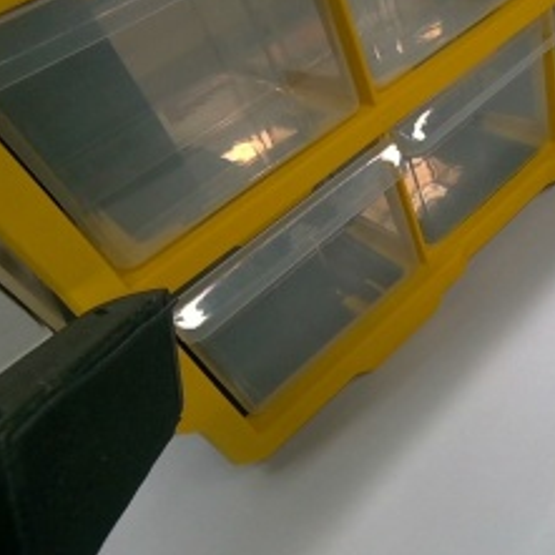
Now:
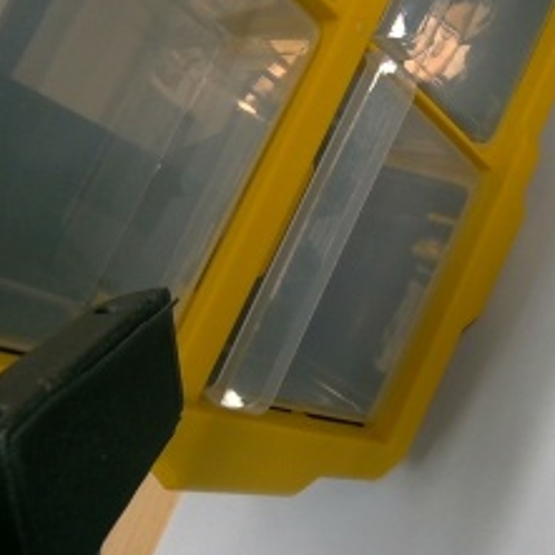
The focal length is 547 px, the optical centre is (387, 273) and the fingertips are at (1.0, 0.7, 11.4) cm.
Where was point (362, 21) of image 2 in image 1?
[387, 116]
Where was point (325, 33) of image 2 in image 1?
[361, 111]
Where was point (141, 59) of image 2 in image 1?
[205, 74]
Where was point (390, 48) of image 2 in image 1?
[400, 142]
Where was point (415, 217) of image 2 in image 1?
[356, 276]
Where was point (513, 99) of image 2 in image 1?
[460, 225]
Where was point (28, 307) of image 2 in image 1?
[54, 188]
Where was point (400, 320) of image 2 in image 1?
[307, 350]
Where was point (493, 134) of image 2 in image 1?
[438, 241]
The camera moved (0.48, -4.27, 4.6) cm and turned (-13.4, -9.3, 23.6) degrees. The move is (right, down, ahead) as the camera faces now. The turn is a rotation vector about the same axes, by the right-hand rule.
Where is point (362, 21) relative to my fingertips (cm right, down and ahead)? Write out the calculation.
Same point in image 1: (387, 116)
Lens distortion: small
Without the rotation = (387, 116) rotated by (13.4, 9.3, -23.6) degrees = (381, -37)
Parallax in y = -37 - 21 = -58 px
Pixels from centre = -37 - 273 = -310 px
Depth = (focal length × move down - pixels from centre × move ahead) / parallax = (547 × (-4.27) - (-310) × 4.6) / (-58) = (-2335.69 - (-1426)) / (-58) = -909.69 / (-58) = 15.7 cm
Right of the camera = (x - centre x) × depth / focal length = (362 - 387) × 15.7 / 547 = -0.7 cm
Down from the camera = (y - centre y) × depth / focal length = (21 - 273) × 15.7 / 547 = -7.2 cm
Offset = (right, down, depth) - fingertips = (-0.7, -7.2, 15.7) - (1.0, 0.7, 11.4) = (-1.7, -7.9, 4.3) cm
Would closing now pinch that exact spot? no
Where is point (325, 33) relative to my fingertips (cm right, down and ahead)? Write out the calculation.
Same point in image 1: (361, 111)
Lens distortion: small
Without the rotation = (361, 111) rotated by (13.4, 9.3, -23.6) degrees = (353, -28)
Parallax in y = -28 - 33 = -61 px
Pixels from centre = -28 - 273 = -301 px
Depth = (focal length × move down - pixels from centre × move ahead) / parallax = (547 × (-4.27) - (-301) × 4.6) / (-61) = (-2335.69 - (-1384.6)) / (-61) = -951.09 / (-61) = 15.6 cm
Right of the camera = (x - centre x) × depth / focal length = (325 - 387) × 15.6 / 547 = -1.8 cm
Down from the camera = (y - centre y) × depth / focal length = (33 - 273) × 15.6 / 547 = -6.8 cm
Offset = (right, down, depth) - fingertips = (-1.8, -6.8, 15.6) - (1.0, 0.7, 11.4) = (-2.8, -7.5, 4.2) cm
Would closing now pinch that exact spot? no
